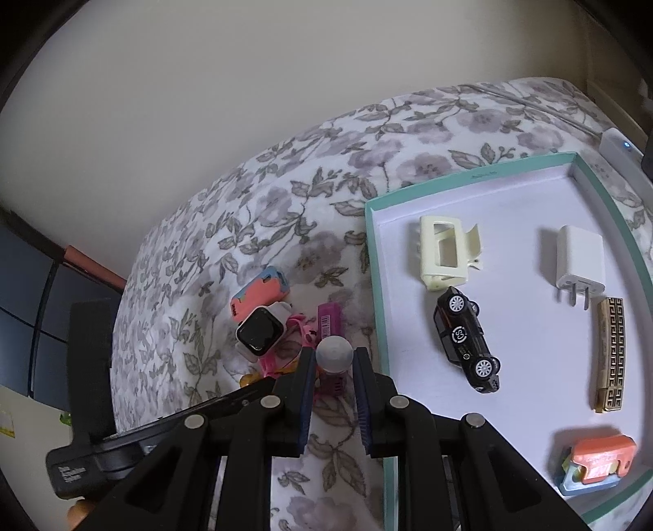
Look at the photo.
Input: Is the surface at x=434, y=164 further away from the camera than the shallow tray located at x=378, y=286?
Output: Yep
Input: Estimate the distance between the camera and the round stick located at x=335, y=354. Use centimeters. Just the number.
Output: 12.3
Input: From the camera, how far is the surface at x=378, y=217? Use centimeters. Just the number.
Output: 22.8
Input: Could you check which is nearer to the camera, the surface at x=157, y=328 or the shiny black toy car located at x=467, y=341?
Output: shiny black toy car located at x=467, y=341
